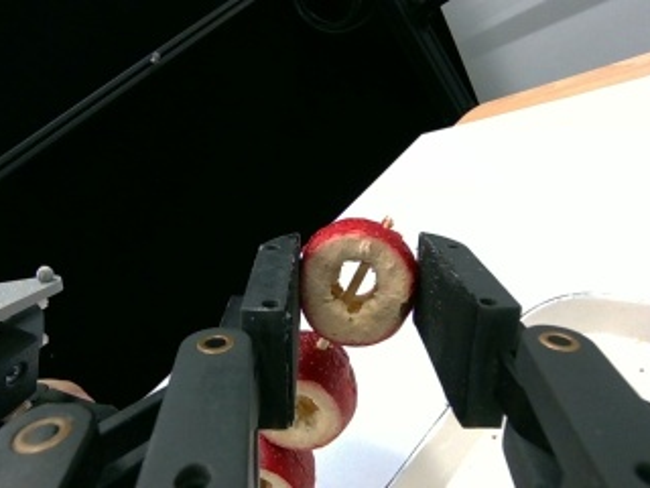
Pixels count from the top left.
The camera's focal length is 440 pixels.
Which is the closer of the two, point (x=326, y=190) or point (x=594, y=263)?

point (x=594, y=263)

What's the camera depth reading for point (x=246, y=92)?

1.31 meters

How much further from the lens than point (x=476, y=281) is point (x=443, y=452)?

0.10 meters

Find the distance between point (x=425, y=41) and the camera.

1.45 meters

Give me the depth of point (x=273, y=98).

1.35 meters

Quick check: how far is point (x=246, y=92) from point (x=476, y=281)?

1.34 meters

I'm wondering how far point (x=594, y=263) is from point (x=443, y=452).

0.13 meters

